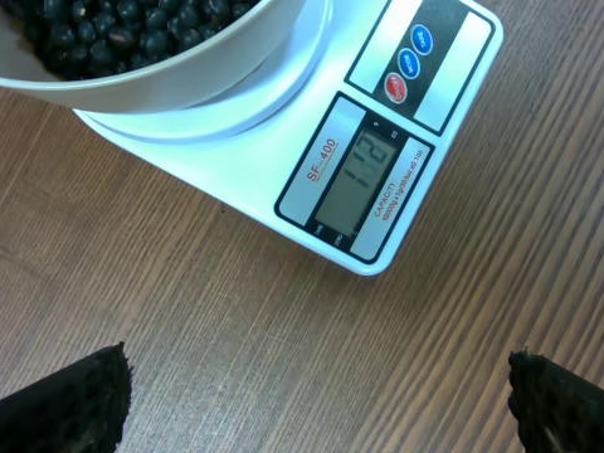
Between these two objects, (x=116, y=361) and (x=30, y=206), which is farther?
(x=30, y=206)

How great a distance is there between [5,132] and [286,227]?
0.167 m

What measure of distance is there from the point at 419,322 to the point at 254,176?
113 mm

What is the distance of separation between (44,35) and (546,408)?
22.0 centimetres

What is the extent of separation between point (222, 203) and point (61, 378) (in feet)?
0.494

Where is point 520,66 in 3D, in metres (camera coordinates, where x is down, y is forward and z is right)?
(-0.089, 0.218, 0.122)

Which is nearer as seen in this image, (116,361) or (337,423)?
(116,361)

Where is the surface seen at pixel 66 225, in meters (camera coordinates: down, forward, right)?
(0.000, 0.226, -0.126)

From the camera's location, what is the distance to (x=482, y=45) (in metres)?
0.203

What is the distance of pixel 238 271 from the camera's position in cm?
21.8

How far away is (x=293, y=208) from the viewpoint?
0.197 metres

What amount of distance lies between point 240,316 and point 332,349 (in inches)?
2.00

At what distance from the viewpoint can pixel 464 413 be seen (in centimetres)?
20.5

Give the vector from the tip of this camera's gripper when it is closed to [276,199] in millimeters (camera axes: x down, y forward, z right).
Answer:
(-47, 102, -18)

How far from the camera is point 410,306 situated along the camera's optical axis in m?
0.211

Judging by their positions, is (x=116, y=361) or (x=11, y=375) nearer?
(x=116, y=361)

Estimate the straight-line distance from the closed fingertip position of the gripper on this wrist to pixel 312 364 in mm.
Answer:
123

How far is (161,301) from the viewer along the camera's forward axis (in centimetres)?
21.9

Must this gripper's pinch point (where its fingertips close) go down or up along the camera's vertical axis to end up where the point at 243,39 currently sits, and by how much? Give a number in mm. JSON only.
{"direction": "up", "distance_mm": 92}

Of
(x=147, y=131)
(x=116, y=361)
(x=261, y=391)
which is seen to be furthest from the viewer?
(x=261, y=391)

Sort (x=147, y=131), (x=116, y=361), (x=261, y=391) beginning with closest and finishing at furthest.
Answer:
1. (x=116, y=361)
2. (x=147, y=131)
3. (x=261, y=391)

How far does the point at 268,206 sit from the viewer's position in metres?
0.197

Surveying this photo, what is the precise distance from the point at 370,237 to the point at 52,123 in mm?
184

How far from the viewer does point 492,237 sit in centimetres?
21.1

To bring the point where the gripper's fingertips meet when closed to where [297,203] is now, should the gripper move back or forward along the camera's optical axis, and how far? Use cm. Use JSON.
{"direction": "forward", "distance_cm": 10.2}

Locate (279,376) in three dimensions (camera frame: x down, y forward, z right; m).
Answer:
(0.078, 0.212, -0.011)

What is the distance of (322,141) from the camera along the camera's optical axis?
0.198 meters
